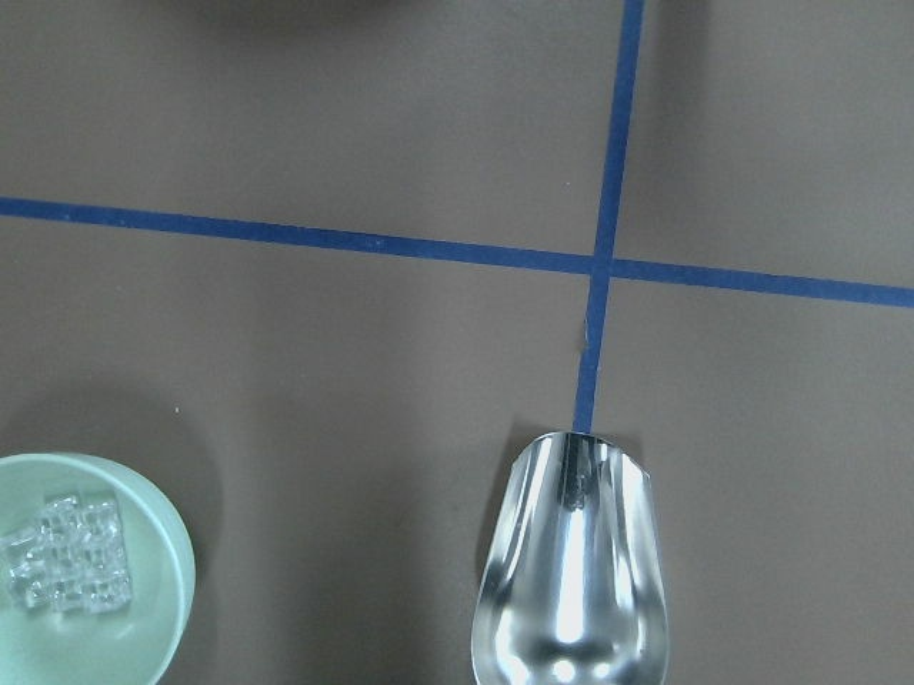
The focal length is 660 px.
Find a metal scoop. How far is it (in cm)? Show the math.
Pixel: (573, 605)
Opposite edges: (489, 558), (657, 558)
Size in pixels = 657 - 489 = 168 px
True size ≈ 8.7 cm
Depth = focal length · true size / size in pixels = 660 · 8.7 / 168 = 34.2 cm
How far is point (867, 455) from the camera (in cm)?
34.9
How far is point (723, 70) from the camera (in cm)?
33.7
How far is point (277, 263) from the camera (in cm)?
35.3
